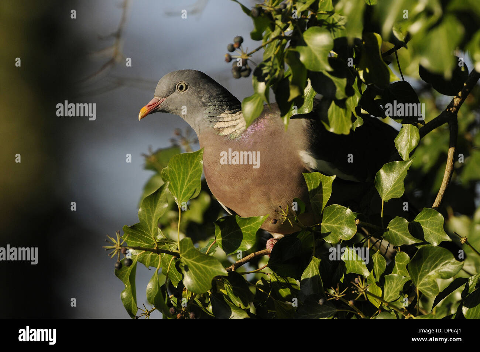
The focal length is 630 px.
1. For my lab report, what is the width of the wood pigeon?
12.4cm
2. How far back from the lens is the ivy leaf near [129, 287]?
43.6cm
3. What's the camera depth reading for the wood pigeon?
57.5cm
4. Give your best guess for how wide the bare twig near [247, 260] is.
0.4cm
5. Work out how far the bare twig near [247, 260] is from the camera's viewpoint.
48.8cm
